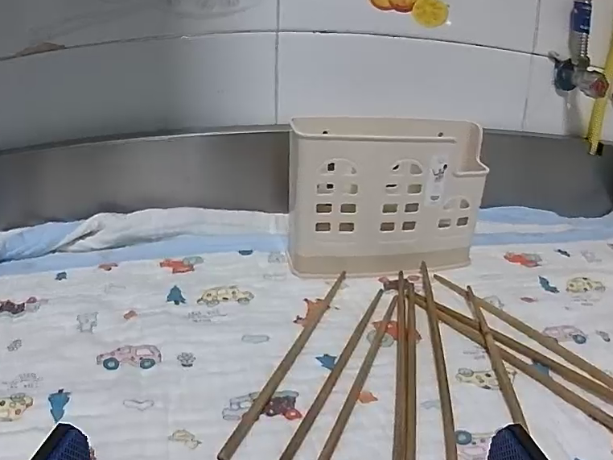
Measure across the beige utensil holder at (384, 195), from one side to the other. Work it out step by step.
Actual span ≈ 15.4 cm
Opposite edges: (388, 118), (388, 272)
Span in pixels = 272 - 118 = 154 px
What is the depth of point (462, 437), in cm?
31.4
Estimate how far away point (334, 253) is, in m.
0.47
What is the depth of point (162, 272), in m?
0.48
